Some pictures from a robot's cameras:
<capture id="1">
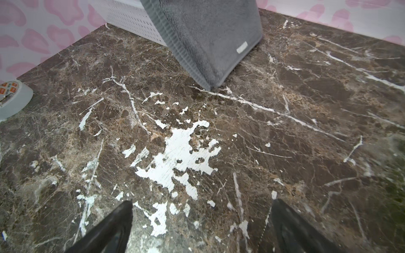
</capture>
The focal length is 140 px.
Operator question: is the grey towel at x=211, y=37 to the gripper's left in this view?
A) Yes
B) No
B) No
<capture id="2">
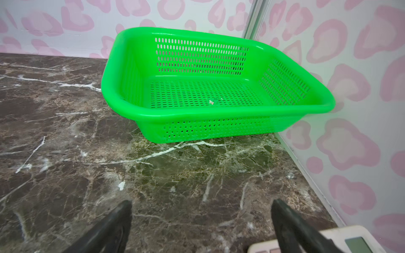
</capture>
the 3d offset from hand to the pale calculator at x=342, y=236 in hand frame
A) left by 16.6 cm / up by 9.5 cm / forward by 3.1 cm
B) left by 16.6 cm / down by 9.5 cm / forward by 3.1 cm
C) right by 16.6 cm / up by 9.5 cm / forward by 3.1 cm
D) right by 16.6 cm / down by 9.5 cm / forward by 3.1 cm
D) right by 16.6 cm / down by 9.5 cm / forward by 3.1 cm
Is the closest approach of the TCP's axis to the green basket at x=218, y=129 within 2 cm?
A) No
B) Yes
A) No
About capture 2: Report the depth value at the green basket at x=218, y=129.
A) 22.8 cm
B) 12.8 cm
A) 22.8 cm
